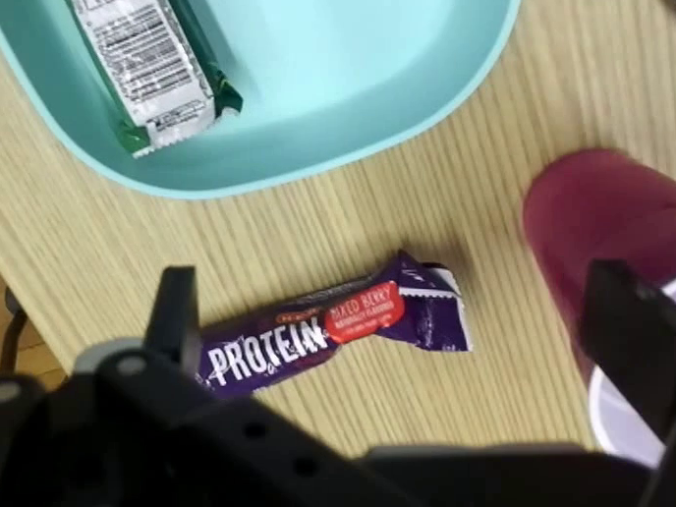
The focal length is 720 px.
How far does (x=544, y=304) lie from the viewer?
36.2 cm

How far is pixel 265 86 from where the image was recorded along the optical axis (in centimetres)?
29.0

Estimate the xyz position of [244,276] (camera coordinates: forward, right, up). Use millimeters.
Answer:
(338, -45, -11)

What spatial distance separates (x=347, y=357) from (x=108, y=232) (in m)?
0.134

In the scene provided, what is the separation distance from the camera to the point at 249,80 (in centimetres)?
28.7

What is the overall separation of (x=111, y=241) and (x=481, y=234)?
170mm

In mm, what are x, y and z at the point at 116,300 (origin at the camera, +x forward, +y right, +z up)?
(337, -106, -23)

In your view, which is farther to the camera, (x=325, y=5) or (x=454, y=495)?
(x=325, y=5)

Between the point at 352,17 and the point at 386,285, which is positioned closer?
the point at 352,17

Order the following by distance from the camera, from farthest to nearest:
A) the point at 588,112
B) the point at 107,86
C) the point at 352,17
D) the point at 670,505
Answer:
the point at 588,112 > the point at 352,17 > the point at 107,86 > the point at 670,505

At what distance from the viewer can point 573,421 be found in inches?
15.87

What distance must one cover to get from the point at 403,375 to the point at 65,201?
189 mm

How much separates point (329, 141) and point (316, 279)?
0.262ft

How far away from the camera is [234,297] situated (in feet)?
1.125

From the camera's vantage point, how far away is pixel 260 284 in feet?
1.117

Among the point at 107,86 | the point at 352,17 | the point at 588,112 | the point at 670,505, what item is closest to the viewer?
the point at 670,505

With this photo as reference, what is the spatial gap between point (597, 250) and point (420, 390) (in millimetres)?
150

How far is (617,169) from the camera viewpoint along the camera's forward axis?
295mm

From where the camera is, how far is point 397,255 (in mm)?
327

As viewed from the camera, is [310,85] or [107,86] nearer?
[107,86]

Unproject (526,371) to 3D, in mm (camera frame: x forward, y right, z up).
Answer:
(383, 94, -60)

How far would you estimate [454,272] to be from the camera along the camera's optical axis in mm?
348

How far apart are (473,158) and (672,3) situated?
0.096 meters
